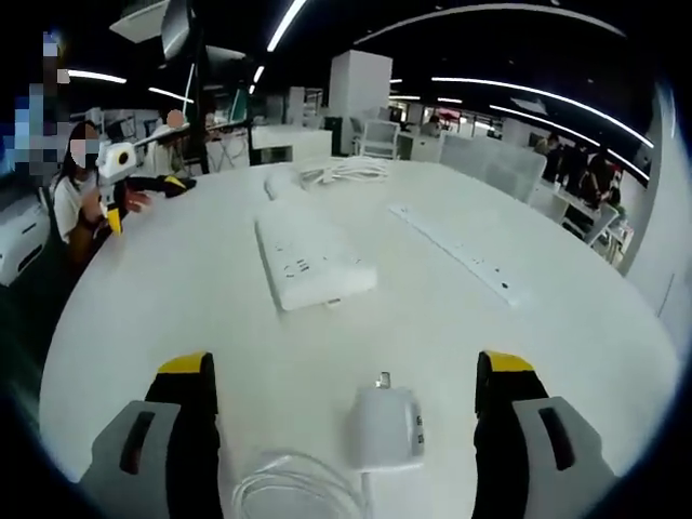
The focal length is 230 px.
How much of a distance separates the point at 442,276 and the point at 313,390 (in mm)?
195

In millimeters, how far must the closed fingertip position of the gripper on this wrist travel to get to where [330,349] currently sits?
55

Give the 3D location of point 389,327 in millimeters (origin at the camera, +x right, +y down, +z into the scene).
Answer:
(38, 61, 195)

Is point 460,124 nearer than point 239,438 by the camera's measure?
No

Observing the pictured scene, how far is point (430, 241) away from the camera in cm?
32.3

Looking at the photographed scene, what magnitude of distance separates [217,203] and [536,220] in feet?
2.720

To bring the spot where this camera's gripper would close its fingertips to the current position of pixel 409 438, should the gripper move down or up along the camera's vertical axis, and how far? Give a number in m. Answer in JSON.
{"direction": "down", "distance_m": 0.035}

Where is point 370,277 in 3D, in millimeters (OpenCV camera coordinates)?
(23, 18, 220)

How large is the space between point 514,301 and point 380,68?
5387 millimetres

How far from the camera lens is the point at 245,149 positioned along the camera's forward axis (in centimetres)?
178.9

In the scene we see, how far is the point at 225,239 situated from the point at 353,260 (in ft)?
0.658

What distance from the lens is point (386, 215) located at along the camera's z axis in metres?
0.387

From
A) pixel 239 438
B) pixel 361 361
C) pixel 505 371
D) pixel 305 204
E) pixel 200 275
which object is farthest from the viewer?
pixel 305 204

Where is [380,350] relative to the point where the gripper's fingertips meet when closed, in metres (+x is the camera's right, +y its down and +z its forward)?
(0.016, 0.020, 0.047)

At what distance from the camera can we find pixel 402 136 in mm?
2992

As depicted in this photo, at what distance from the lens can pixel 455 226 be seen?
377 millimetres

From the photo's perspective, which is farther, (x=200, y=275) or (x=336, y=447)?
(x=200, y=275)

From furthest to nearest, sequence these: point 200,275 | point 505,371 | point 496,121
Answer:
point 496,121, point 200,275, point 505,371

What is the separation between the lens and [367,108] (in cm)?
400.1

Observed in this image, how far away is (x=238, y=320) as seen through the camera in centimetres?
18.8

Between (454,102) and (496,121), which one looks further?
(454,102)

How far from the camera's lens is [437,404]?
0.437ft

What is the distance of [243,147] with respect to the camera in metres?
1.776

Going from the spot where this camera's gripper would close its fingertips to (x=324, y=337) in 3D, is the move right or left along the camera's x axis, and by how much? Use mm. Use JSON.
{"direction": "left", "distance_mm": 29}

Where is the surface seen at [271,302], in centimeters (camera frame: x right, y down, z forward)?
(-7.2, 4.2, 21.1)

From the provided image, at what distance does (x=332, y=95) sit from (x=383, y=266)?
17.666 ft

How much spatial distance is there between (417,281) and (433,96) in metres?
5.709
